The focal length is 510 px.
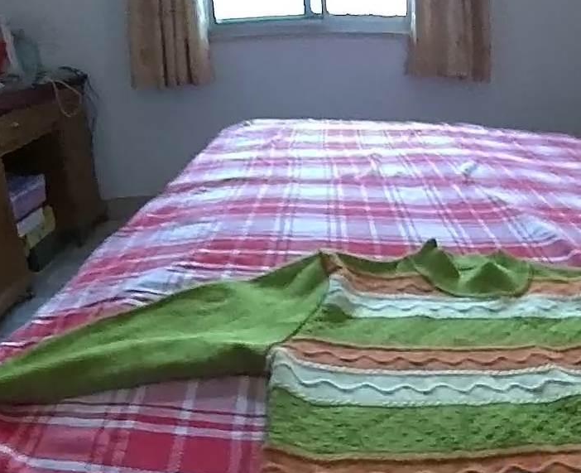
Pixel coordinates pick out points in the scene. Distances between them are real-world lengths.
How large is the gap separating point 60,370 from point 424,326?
0.995 feet

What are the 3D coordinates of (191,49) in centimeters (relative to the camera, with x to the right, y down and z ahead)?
(-42.6, -85.0, 213.7)

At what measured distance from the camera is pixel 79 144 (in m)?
2.206

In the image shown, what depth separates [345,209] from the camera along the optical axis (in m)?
0.725

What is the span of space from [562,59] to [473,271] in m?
2.114

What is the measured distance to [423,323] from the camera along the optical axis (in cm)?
43.4

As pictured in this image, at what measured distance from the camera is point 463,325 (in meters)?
0.429

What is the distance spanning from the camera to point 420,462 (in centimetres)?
28.0

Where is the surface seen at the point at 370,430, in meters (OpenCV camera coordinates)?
(0.052, 0.123, 0.305)

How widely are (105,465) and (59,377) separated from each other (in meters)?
0.093

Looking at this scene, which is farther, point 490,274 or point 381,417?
point 490,274

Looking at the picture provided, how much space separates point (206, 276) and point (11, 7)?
241.9 centimetres

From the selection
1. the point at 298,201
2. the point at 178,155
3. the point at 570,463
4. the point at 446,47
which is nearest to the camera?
the point at 570,463

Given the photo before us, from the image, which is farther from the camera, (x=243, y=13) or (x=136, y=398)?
(x=243, y=13)

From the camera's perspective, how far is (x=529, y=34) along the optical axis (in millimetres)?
2058

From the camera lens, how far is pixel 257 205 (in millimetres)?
730

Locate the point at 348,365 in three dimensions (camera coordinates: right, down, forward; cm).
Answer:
(4.4, 9.6, 37.2)

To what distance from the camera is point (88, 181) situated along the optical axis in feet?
7.496

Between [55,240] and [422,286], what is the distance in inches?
77.83

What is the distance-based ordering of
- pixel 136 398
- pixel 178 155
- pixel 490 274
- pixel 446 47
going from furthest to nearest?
pixel 178 155 > pixel 446 47 > pixel 490 274 > pixel 136 398

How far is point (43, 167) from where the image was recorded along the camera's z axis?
2.042m

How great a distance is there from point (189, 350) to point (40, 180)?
1.852 metres

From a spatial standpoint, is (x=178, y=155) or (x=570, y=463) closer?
(x=570, y=463)
